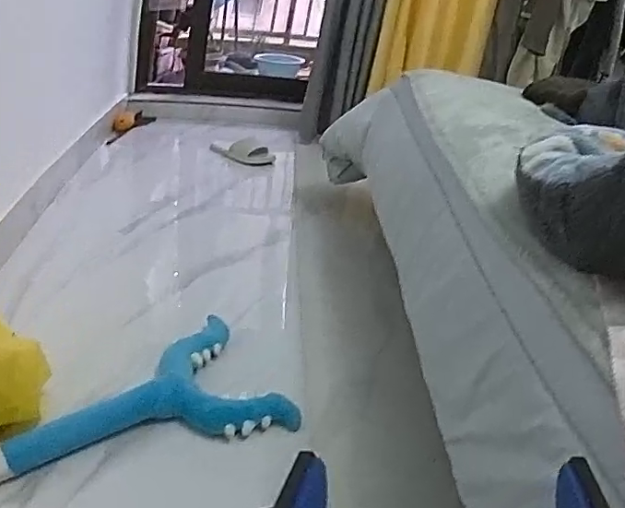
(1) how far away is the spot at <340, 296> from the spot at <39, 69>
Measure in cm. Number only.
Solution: 96.7
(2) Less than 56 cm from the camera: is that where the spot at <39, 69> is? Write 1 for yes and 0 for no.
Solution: 0
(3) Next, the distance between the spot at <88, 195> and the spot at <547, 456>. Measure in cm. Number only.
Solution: 143.8
